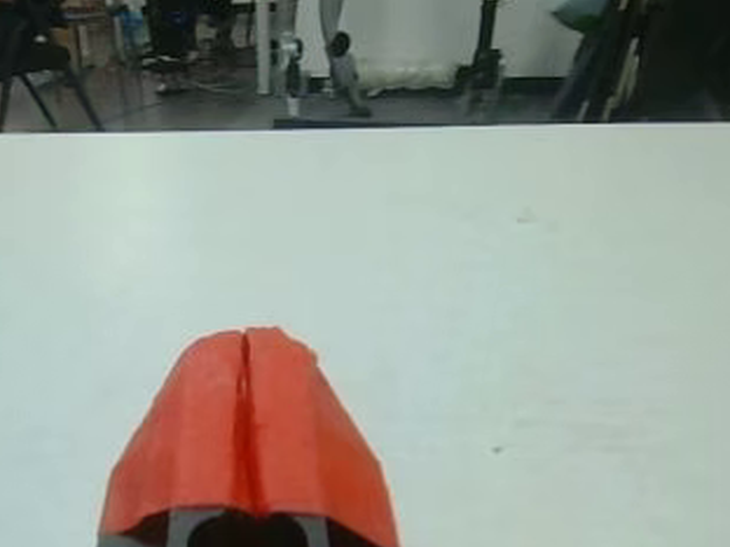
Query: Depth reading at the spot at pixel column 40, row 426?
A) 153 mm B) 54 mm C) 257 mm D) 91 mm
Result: C
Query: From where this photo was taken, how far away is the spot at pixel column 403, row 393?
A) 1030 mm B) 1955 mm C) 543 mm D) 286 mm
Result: D
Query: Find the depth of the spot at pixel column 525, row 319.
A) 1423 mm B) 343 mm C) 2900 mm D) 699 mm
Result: B
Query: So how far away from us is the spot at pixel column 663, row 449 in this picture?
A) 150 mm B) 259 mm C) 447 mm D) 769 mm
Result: B
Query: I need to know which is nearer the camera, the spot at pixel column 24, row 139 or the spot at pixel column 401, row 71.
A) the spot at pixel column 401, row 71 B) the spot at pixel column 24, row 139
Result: B
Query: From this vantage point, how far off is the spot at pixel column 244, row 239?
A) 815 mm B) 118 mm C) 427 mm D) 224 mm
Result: C
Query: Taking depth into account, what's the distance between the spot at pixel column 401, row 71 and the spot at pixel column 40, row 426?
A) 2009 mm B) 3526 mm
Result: B
